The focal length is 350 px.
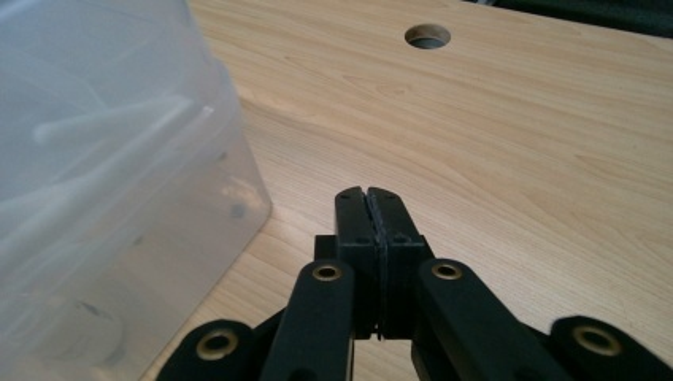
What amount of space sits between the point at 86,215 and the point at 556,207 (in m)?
0.281

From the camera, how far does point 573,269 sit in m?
0.220

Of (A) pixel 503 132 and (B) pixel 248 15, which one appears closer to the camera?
(A) pixel 503 132

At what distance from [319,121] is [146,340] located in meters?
0.214

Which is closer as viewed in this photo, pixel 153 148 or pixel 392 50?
pixel 153 148

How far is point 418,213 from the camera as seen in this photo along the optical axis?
253 millimetres

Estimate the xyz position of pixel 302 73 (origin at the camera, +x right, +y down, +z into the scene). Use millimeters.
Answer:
(-34, -123, 359)

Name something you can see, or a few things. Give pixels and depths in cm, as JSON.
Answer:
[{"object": "box wall", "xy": [111, 199], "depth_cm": 14.4}]

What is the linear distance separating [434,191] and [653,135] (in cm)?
18.4

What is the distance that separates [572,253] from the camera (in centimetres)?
22.6

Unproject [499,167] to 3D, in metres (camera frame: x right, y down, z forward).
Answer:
(0.129, -0.019, 0.270)

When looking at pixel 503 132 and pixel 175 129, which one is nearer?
pixel 175 129

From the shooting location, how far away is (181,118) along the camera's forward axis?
0.162m

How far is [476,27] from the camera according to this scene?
379 millimetres

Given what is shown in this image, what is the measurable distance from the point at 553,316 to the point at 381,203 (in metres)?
0.172

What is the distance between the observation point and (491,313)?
0.058 meters

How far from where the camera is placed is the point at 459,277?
69 mm

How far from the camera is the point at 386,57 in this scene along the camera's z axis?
36.2cm
